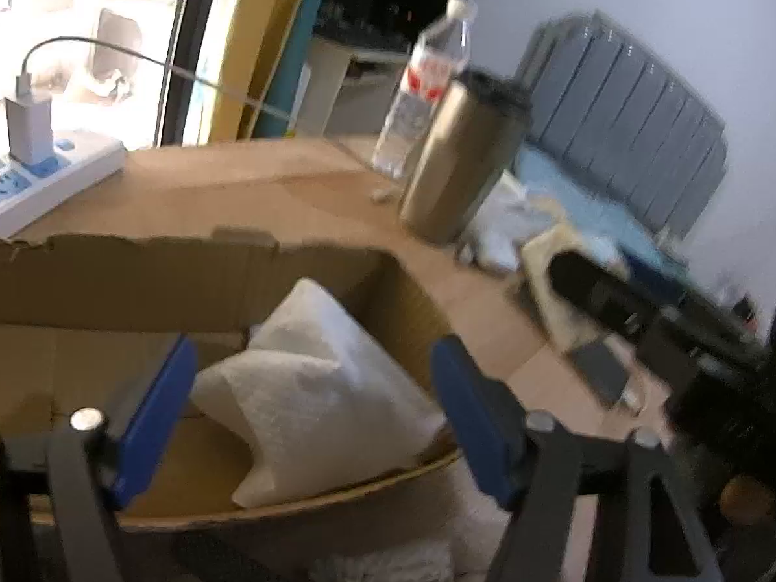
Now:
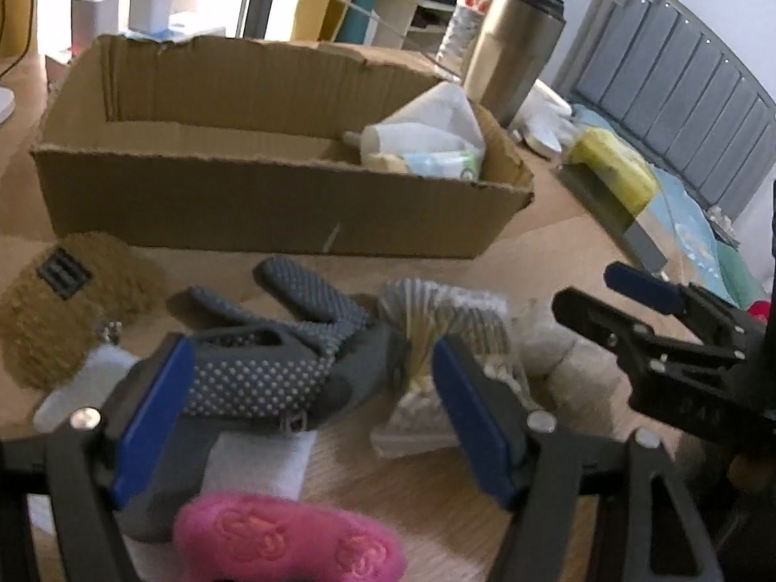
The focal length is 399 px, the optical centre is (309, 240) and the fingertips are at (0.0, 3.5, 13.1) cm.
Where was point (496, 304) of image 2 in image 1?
[436, 566]
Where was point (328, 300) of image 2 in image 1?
out of view
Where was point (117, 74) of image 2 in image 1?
out of view
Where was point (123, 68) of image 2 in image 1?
out of view
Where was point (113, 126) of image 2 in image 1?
out of view
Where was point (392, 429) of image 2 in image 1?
out of view
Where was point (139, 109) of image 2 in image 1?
[7, 312]
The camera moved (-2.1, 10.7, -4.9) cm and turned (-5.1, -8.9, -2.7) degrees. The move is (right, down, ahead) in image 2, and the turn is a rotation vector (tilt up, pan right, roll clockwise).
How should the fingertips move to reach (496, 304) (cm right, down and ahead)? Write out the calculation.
Match in image 1: (436, 566)
Lens distortion: too large to triangulate
Estimated depth ≈ 17.9 cm
Right of the camera ≈ 9.2 cm
Down from the camera ≈ 3.2 cm
From the fingertips = (right, down, depth) − fingertips = (9.2, 3.2, 17.9) − (0.0, 3.5, 13.1) = (9.2, -0.3, 4.8) cm
Between the fingers? no
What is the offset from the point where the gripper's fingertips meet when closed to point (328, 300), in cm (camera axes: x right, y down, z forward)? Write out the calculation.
Match in image 1: out of view, so can't triangulate
Estimated depth ≈ 18.2 cm
Right of the camera = (x − centre x) × depth / focal length = (328 − 309) × 18.2 / 399 = 0.9 cm
Down from the camera = (y − centre y) × depth / focal length = (300 − 240) × 18.2 / 399 = 2.7 cm
From the fingertips = (right, down, depth) − fingertips = (0.9, 2.7, 18.2) − (0.0, 3.5, 13.1) = (0.9, -0.8, 5.1) cm
Between the fingers? no
